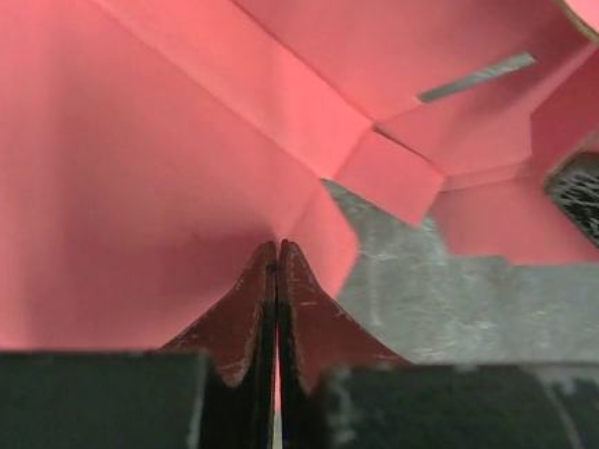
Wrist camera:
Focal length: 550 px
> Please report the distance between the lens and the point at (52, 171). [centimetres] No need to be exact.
13
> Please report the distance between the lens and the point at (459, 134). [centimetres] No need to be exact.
15
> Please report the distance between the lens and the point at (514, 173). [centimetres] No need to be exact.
14
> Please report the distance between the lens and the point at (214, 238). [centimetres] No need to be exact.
15
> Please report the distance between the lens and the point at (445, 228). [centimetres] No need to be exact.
18
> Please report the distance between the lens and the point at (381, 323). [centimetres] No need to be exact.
18
